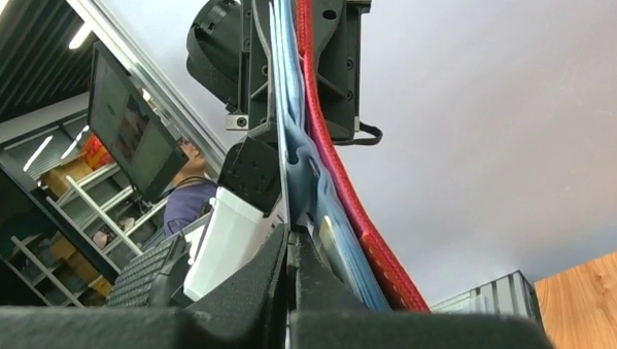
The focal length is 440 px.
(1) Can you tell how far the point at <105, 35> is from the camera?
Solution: I'd say 740 millimetres.
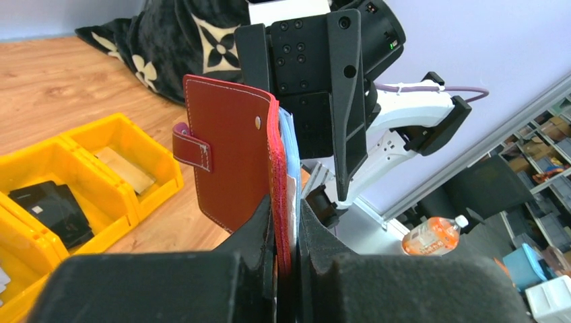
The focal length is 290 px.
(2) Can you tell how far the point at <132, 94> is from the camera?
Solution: I'd say 705 millimetres.
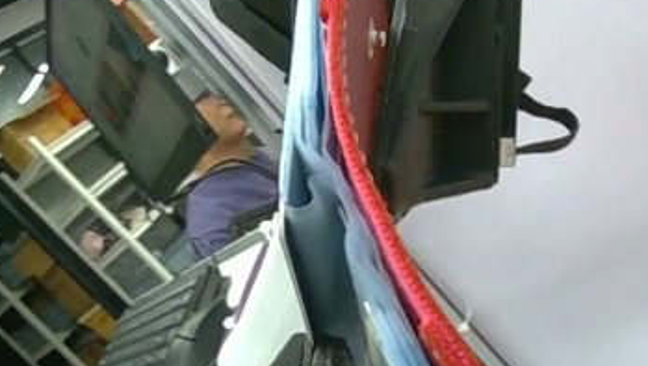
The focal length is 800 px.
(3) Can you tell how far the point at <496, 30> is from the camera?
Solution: I'd say 234 millimetres.
